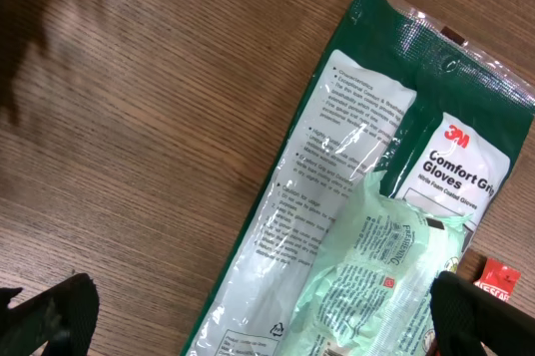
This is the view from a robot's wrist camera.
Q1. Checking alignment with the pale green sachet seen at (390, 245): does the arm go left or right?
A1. right

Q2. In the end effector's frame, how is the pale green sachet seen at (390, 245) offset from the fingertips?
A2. Right by 5.8 centimetres, then down by 2.1 centimetres, then forward by 4.9 centimetres

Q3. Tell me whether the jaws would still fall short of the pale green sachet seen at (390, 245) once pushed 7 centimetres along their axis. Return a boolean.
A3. False

